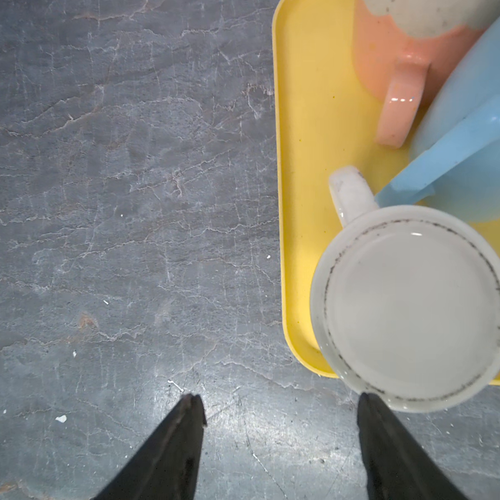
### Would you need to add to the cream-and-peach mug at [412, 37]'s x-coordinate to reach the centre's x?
no

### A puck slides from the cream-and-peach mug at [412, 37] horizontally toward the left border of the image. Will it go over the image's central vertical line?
yes

